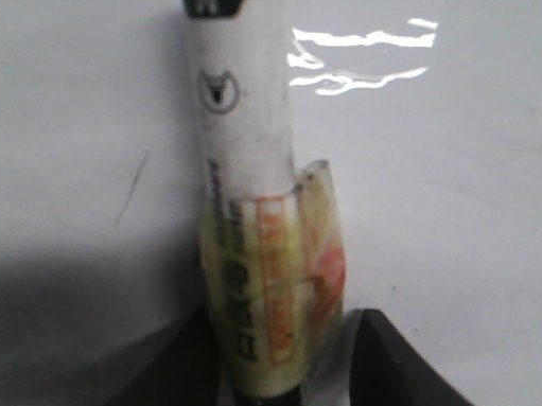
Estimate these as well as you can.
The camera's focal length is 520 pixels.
**how far away is point (419, 399) from the camera in this shot
1. 7.8 cm 2. 11.7 cm**
1. 7.8 cm

**What is the depth value of point (185, 365)?
1. 12.9 cm 2. 8.8 cm**
2. 8.8 cm

**From this vantage point, how far off is point (229, 316)?
1. 5.2 cm 2. 16.0 cm 3. 9.1 cm**
3. 9.1 cm

**Given point (391, 29) and point (232, 137), return the one farther from the camera.
1. point (391, 29) 2. point (232, 137)**
1. point (391, 29)

